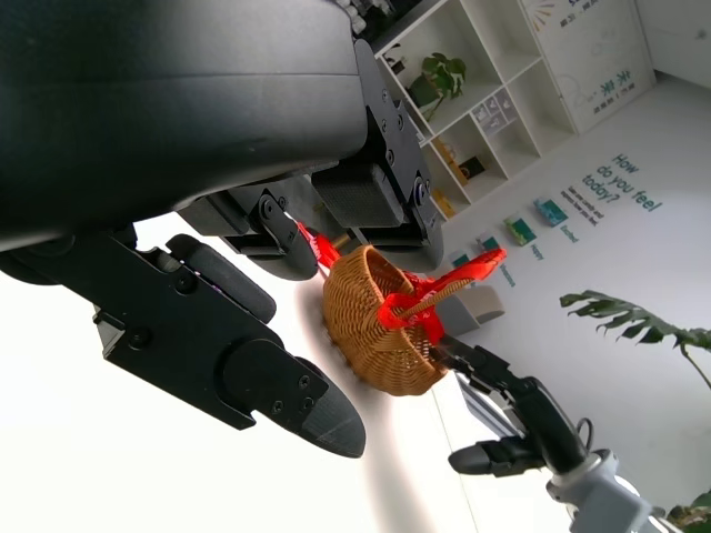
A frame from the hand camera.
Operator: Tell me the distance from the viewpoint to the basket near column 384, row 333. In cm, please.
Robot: 49.6 cm
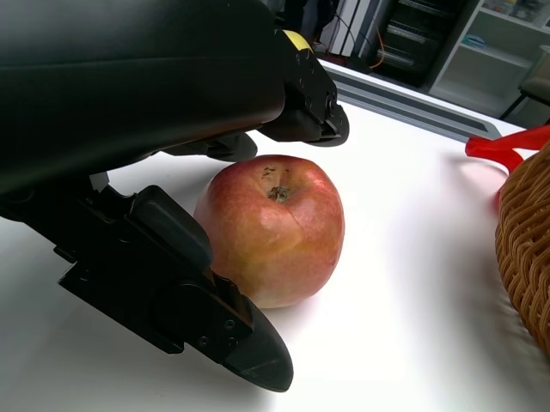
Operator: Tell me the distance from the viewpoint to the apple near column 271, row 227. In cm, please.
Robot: 12.7 cm
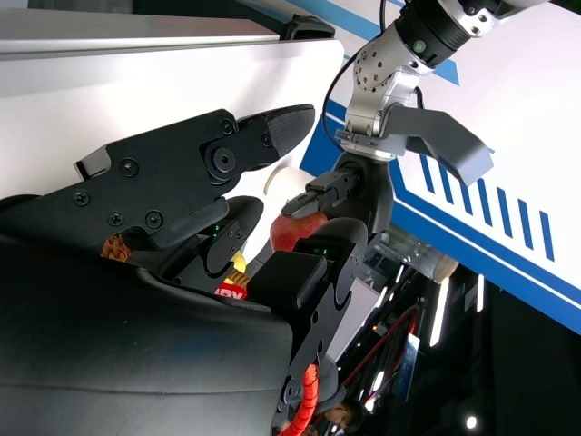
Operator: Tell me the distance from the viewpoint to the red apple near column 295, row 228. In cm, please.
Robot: 36.0 cm
